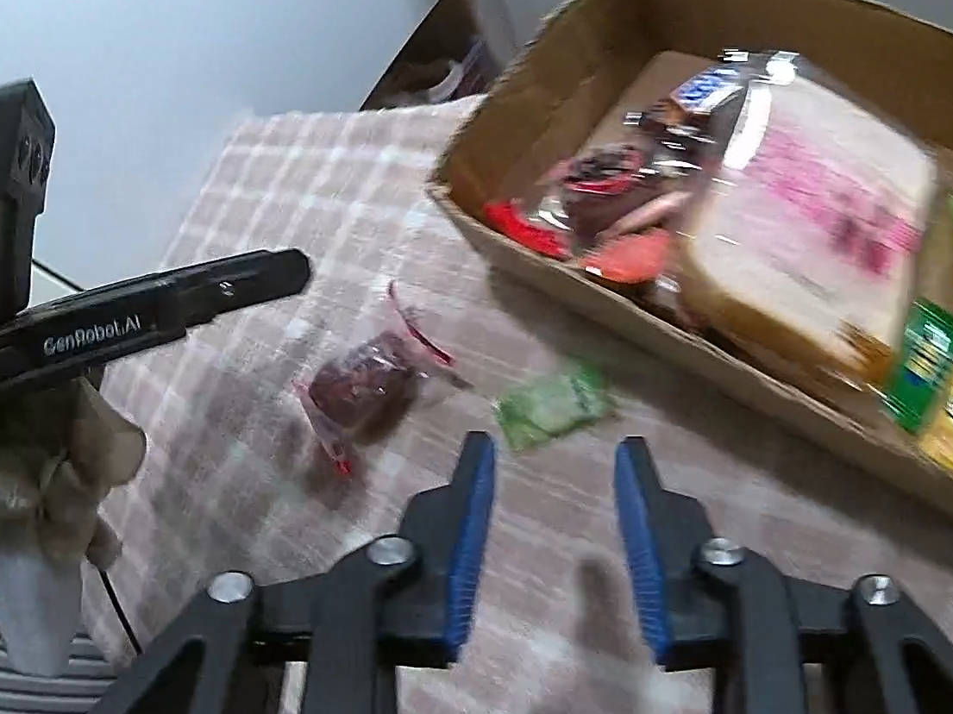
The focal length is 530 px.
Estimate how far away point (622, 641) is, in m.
0.164
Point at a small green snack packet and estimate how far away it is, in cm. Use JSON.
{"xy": [552, 407], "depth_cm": 20.7}
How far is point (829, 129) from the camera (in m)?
0.163
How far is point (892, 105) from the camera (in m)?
0.196
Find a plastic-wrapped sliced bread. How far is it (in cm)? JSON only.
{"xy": [801, 239], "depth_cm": 15.5}
